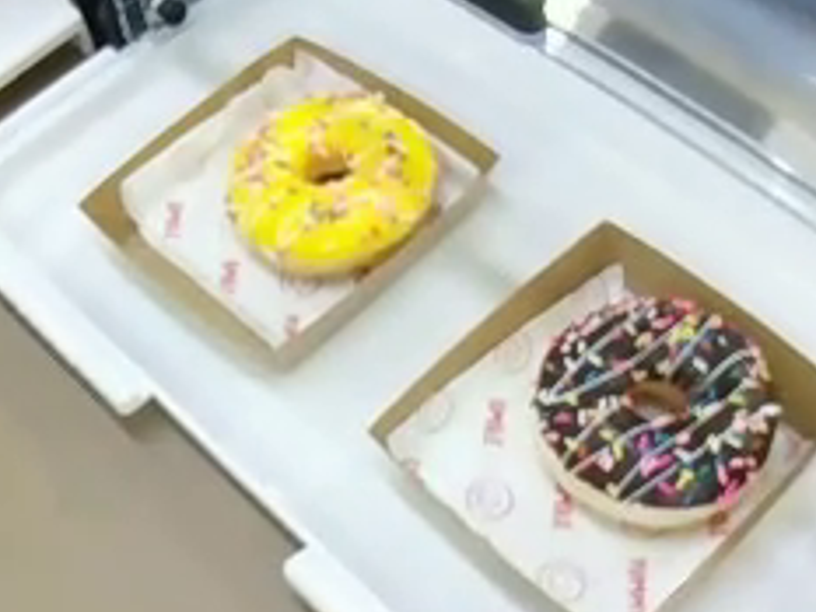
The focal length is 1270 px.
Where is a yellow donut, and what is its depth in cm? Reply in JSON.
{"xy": [330, 187], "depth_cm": 54.5}
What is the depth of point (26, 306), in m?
0.549
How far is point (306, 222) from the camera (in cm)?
53.4
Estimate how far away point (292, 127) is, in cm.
56.1
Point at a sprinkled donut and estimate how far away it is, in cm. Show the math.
Location: (656, 414)
Edges: (539, 373), (768, 449)
Size in the image = sqrt((768 - 539)^2 + (449 - 373)^2) = 241 px
Physical size ≈ 9.2 cm
Depth = focal length * physical size / size in the image = 1270 * 9.2 / 241 = 48.5 cm
